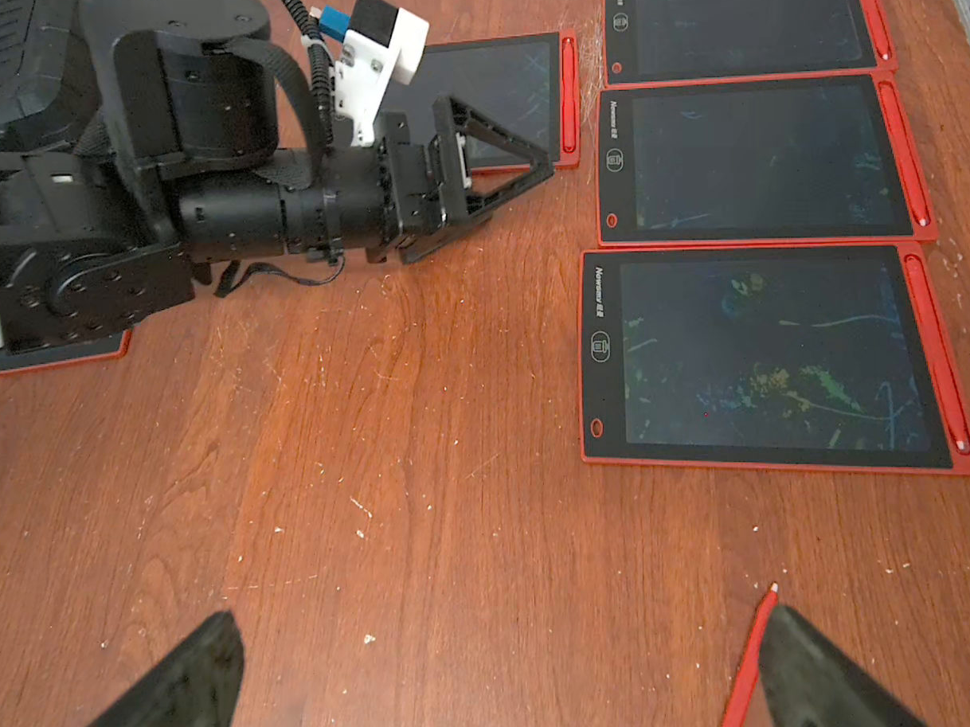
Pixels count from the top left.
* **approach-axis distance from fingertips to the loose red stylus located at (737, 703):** 11 centimetres
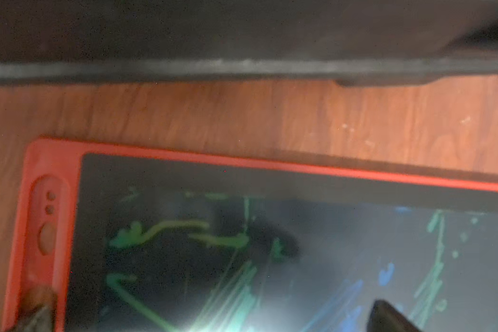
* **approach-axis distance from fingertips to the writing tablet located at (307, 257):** 2 centimetres
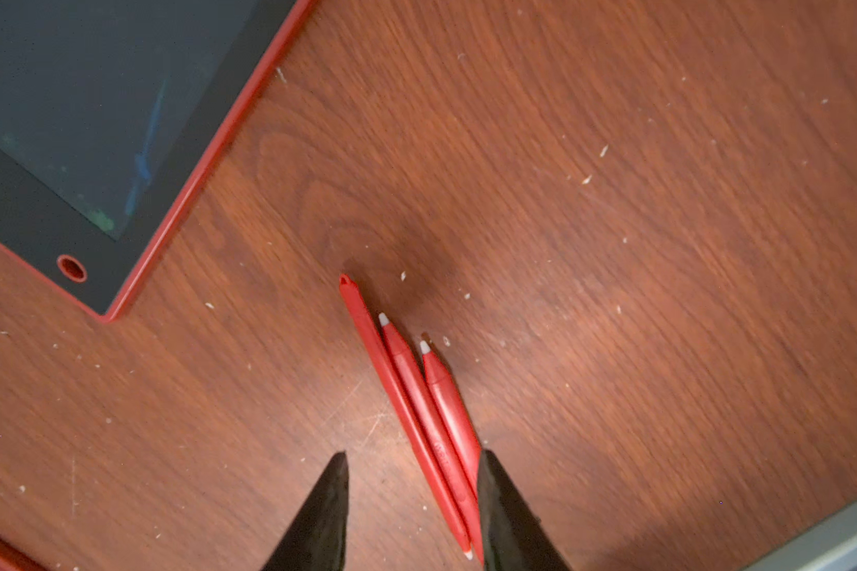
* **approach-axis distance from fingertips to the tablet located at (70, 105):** 6 centimetres
